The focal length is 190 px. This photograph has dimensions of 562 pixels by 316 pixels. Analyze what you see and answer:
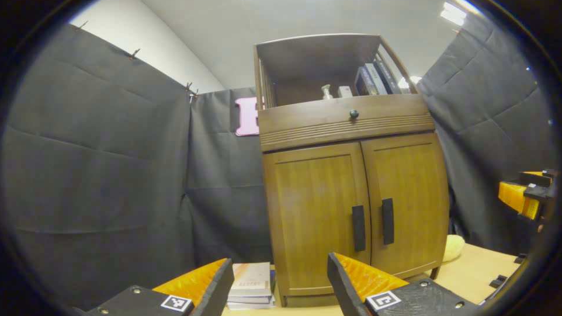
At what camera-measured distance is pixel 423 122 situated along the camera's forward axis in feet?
1.65

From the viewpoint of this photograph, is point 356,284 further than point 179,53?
No

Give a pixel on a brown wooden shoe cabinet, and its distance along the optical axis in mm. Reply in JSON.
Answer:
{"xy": [354, 211], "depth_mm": 487}

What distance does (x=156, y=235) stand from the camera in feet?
2.53

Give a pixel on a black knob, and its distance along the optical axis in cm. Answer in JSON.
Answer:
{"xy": [353, 114], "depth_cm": 53.8}

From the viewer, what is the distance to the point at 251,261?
1.11m

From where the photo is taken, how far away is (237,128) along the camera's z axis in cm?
133.7

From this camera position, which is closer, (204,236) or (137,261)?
(137,261)

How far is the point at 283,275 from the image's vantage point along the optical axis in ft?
1.60

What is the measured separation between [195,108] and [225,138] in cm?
41.6

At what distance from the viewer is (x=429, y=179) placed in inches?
18.22

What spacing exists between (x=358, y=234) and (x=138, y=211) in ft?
3.24

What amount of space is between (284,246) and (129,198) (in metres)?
0.79

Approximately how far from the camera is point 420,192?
0.46 meters

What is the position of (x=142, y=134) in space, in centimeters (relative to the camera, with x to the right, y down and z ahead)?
(-78.0, -16.7, 84.3)

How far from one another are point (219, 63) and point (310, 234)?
2602mm

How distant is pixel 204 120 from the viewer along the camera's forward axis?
4.369ft

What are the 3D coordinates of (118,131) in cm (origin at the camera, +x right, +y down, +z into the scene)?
(-81.4, -17.0, 67.0)

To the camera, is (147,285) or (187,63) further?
(187,63)
